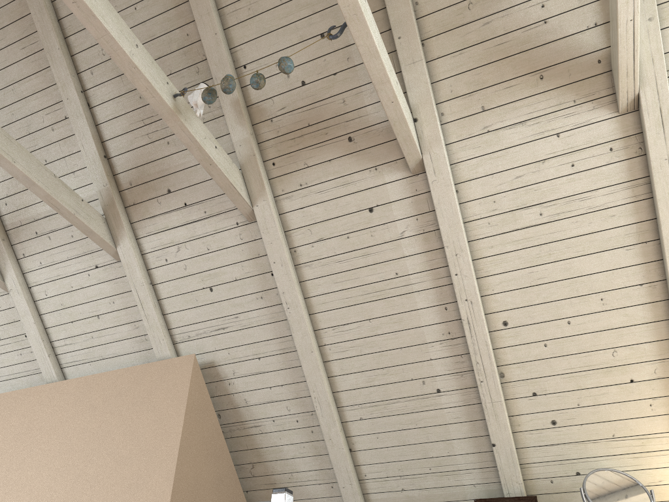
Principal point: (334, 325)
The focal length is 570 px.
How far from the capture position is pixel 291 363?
2.15 metres

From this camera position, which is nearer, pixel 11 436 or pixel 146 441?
pixel 146 441

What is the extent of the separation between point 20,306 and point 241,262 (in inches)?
41.1

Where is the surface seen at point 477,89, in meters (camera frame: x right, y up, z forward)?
(0.42, 0.70, 1.70)

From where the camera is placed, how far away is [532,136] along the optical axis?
1.69 metres

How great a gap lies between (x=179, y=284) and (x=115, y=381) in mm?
484

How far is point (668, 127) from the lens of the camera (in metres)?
1.55

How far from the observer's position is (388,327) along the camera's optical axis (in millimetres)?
1995

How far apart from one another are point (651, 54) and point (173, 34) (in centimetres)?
146

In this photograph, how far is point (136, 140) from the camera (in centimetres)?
208

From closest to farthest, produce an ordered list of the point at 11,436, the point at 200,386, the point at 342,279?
the point at 342,279 < the point at 200,386 < the point at 11,436

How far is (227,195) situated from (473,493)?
1.36m

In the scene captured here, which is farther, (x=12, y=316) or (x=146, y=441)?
(x=12, y=316)

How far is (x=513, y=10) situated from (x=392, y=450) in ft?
4.83

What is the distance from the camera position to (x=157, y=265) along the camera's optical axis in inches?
86.7

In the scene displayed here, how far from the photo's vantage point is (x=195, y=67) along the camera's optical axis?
76.1 inches

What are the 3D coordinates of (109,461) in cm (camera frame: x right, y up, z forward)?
(-82, -50, 210)

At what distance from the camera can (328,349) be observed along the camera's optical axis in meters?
2.09

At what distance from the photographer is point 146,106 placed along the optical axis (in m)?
2.03

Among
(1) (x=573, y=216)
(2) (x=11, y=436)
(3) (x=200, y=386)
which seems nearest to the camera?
(1) (x=573, y=216)

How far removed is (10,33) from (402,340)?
1817 millimetres

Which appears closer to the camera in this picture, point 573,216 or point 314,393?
point 573,216

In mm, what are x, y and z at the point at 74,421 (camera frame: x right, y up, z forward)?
(-1034, -382, 2283)
